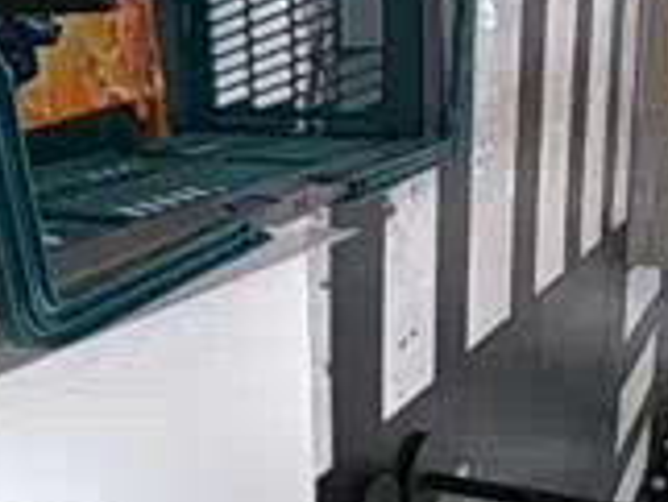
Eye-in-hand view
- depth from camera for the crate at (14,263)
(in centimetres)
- 20.8 centimetres.
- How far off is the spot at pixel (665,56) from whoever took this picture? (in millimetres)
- 6721 millimetres.
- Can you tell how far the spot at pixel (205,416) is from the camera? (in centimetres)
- 56.3 centimetres.
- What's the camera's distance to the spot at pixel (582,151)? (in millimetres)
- 4787 millimetres.
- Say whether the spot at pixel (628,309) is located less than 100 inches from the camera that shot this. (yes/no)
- No.
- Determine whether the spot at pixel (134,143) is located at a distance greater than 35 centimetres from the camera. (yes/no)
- Yes.
